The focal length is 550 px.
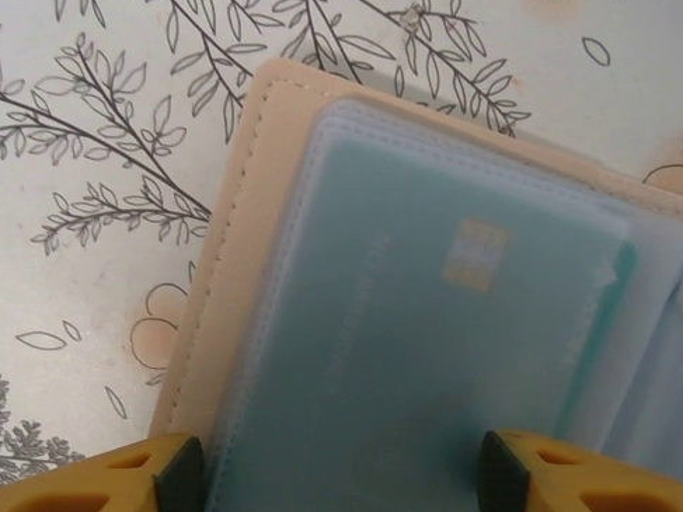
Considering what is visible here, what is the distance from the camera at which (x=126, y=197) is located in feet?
0.33

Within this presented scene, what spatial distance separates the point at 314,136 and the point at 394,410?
0.05m

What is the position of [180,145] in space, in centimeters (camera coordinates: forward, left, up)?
(9.8, 2.9, 2.0)

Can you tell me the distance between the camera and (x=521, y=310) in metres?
0.09

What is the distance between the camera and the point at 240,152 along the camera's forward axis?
0.319 feet

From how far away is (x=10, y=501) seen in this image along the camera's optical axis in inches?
2.66

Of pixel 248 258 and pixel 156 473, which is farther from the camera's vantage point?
pixel 248 258

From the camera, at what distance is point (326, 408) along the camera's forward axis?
0.10 meters

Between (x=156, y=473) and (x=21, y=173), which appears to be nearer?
(x=156, y=473)

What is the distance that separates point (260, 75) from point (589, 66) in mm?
56

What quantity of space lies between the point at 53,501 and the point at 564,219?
85 millimetres

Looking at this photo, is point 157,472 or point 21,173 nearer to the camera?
point 157,472

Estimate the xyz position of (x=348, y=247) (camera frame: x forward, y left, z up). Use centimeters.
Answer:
(9.2, -0.1, 0.1)

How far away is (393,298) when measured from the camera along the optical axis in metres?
0.09

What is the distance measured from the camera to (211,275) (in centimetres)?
9.9

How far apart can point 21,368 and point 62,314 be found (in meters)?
0.01

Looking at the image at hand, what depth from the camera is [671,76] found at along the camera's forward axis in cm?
9.3

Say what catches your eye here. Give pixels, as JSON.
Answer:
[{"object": "clear sleeve", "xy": [422, 344]}]
